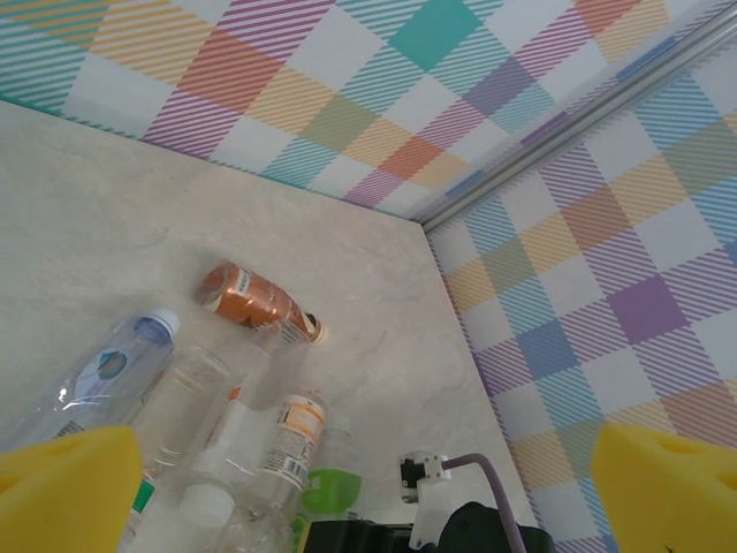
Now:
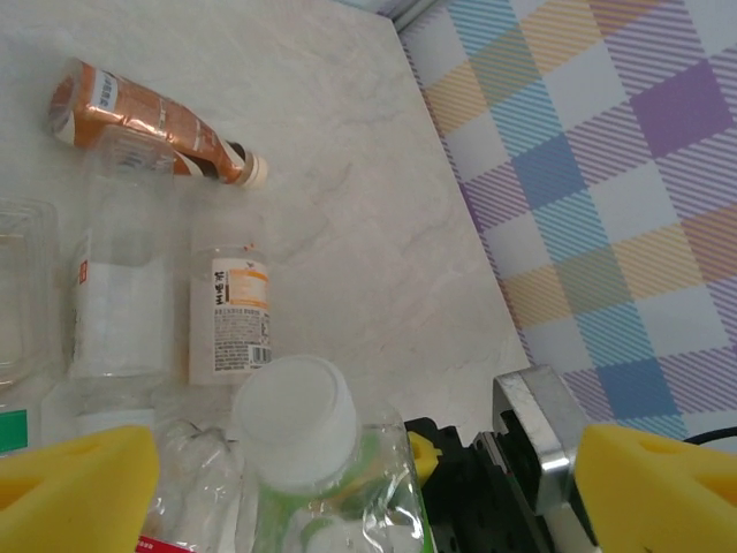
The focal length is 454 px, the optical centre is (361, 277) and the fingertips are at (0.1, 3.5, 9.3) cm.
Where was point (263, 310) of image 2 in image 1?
[309, 438]
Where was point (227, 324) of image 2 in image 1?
[277, 437]
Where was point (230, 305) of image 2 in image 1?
[285, 425]
